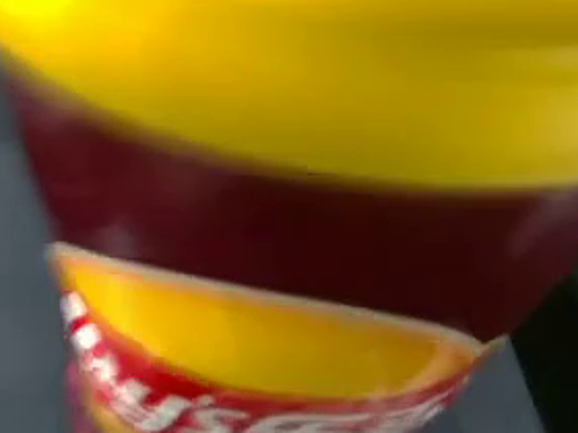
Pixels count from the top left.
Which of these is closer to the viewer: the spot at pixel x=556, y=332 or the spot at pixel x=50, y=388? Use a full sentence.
Depth-wise, of the spot at pixel x=556, y=332 and the spot at pixel x=50, y=388, the nearer is the spot at pixel x=556, y=332.
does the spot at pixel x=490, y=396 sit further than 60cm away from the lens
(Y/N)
N
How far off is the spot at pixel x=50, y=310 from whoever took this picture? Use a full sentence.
Along the camera's viewing axis, the spot at pixel x=50, y=310 is 23.2cm out.
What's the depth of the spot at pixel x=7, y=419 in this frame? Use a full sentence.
From the viewpoint of this photo, the spot at pixel x=7, y=419 is 20.5cm away.
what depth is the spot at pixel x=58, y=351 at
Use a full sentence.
The camera is separated from the spot at pixel x=58, y=351 by 22.3cm.
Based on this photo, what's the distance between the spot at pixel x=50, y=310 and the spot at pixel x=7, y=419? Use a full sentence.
As the crow flies, the spot at pixel x=50, y=310 to the spot at pixel x=7, y=419 is 4.1cm.
